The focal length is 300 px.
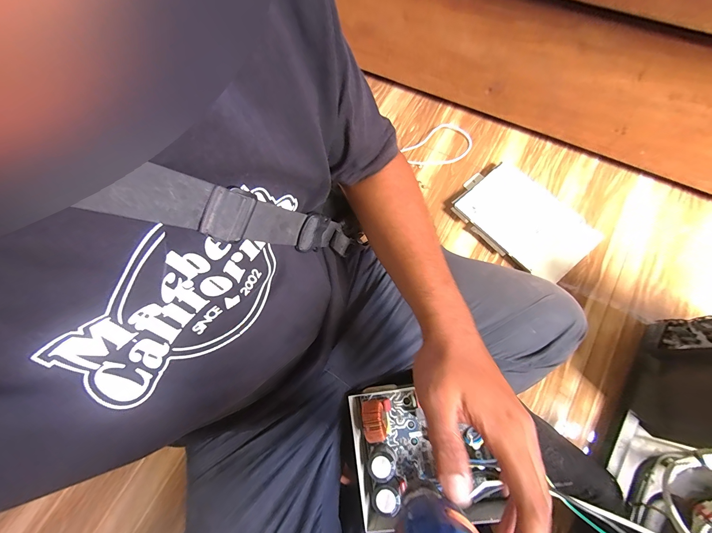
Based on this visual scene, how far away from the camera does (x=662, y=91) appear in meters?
0.50

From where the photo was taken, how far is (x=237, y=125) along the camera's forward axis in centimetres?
20.8

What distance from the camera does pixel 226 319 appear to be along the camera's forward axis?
29.3 centimetres

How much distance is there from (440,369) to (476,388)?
1.18 inches

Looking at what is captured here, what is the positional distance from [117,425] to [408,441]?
1.161 feet

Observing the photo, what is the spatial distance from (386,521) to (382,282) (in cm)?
30.7

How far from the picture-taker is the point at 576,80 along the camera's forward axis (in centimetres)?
56.4

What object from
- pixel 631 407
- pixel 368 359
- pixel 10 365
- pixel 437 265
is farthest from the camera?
pixel 631 407

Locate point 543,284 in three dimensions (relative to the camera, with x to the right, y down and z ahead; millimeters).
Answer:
(283, 28, 457)

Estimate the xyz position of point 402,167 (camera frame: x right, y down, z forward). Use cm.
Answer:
(5.7, -12.1, 36.9)

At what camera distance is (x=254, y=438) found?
1.314 ft

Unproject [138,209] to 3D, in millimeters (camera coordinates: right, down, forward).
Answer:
(-137, -36, 191)

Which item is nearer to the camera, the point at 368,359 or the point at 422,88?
the point at 368,359

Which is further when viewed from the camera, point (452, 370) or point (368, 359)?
point (368, 359)

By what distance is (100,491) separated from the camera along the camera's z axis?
0.58m

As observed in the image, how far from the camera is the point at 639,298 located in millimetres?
582

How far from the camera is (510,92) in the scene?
0.65 metres

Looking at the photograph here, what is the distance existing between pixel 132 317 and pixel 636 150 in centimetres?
85.4

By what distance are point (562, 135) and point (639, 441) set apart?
23.67 inches

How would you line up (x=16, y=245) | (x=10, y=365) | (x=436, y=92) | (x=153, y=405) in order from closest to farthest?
(x=16, y=245), (x=10, y=365), (x=153, y=405), (x=436, y=92)

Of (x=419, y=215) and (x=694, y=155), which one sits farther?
(x=694, y=155)

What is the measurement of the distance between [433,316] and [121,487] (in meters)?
0.70

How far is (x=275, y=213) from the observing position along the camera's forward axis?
0.29m
